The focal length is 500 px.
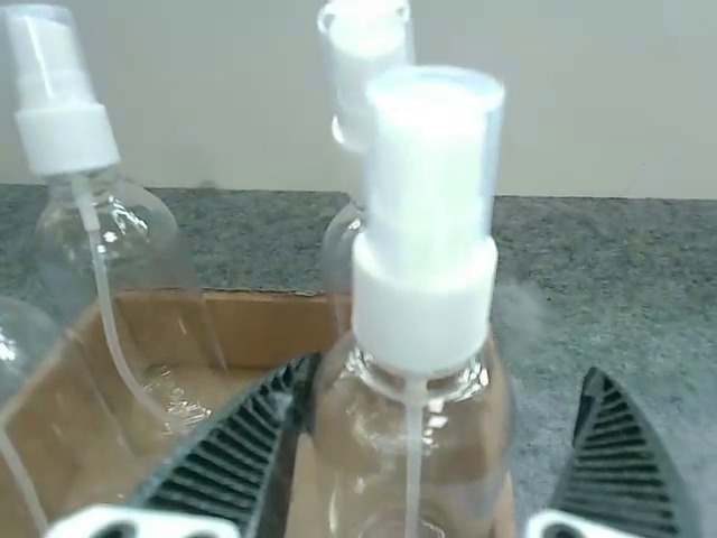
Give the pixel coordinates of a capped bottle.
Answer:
(425, 281)

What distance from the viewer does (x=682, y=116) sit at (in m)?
0.286

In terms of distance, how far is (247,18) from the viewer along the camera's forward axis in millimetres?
292

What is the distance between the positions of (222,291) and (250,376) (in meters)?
0.039

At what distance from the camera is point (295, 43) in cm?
29.6

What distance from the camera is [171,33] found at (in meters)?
0.304

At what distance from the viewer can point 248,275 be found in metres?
0.276

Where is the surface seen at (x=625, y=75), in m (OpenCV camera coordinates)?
(0.140, -0.107, 0.279)

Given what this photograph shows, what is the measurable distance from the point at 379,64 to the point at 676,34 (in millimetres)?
244

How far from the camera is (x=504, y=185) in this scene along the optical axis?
1.079ft

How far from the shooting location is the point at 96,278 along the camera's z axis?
0.487 feet

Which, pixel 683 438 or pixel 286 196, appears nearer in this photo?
pixel 683 438

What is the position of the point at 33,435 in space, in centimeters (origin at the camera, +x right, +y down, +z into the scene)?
(-10.9, 5.3, 16.2)

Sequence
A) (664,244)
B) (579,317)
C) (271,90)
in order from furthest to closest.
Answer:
(271,90), (664,244), (579,317)

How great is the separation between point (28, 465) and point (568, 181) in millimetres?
308

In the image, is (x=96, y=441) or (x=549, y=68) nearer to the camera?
(x=96, y=441)

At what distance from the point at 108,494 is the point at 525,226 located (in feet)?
0.798

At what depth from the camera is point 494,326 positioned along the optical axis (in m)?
0.233
